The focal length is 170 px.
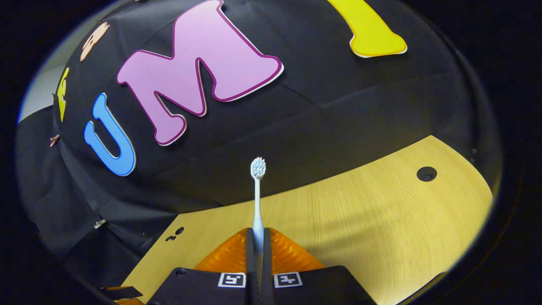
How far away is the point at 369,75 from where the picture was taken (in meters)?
0.251

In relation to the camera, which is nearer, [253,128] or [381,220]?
[381,220]

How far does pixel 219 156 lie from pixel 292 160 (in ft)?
0.573

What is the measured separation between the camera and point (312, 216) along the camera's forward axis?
1.079 ft

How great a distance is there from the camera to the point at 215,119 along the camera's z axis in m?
0.318

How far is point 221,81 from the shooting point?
10.70 inches

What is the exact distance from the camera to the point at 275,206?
0.426 metres

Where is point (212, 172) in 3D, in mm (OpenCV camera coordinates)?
(-157, 62, 414)

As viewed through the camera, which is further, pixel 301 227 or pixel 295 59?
pixel 301 227

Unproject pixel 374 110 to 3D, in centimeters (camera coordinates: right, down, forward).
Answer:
(22.5, -10.3, 29.3)

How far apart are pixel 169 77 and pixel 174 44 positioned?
0.286ft

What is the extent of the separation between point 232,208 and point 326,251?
0.380 metres

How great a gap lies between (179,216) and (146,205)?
18.0cm

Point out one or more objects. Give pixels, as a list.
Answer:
- wooden desktop (388, 225)
- toothbrush (258, 202)

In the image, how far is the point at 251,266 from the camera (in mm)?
70

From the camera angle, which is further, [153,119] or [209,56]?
[153,119]

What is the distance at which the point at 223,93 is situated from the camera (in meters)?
0.286

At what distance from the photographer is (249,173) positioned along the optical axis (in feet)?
1.351
